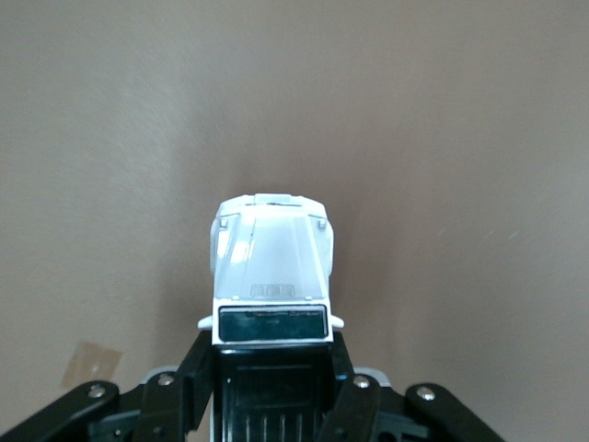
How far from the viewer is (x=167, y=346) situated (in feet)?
0.648

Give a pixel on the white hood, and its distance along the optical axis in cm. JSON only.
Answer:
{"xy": [271, 258], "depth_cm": 14.3}

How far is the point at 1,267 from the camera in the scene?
7.03 inches

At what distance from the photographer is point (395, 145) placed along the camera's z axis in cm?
20.3

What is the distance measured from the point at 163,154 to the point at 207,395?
118 millimetres

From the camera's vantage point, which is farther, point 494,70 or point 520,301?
point 520,301

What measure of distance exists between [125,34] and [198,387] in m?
0.166

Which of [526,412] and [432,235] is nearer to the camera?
[432,235]

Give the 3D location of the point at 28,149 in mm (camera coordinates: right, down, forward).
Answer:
(-132, -36, 173)

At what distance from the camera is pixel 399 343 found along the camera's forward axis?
221 millimetres

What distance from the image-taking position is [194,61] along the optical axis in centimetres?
18.0

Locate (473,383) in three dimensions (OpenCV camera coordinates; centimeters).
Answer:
(11.7, 10.7, 23.4)

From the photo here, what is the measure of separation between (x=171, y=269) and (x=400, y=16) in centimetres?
18.7

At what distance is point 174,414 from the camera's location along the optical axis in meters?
0.094

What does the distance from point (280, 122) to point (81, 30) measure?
10.5cm

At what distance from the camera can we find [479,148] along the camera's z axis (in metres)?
0.212

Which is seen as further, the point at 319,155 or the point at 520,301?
the point at 520,301

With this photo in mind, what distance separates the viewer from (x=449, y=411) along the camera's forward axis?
10.0 centimetres
